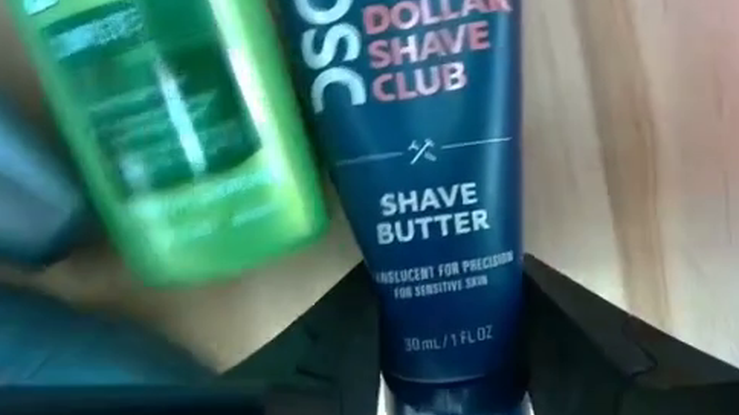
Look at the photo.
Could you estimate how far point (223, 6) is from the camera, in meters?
Maybe 0.080 meters.
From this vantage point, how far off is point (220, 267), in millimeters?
I'd say 94 millimeters.
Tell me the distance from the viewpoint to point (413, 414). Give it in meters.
It's 0.089 meters away.
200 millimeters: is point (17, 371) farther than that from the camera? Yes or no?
no
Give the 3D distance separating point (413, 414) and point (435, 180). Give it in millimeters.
42 millimeters
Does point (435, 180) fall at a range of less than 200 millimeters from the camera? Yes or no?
yes
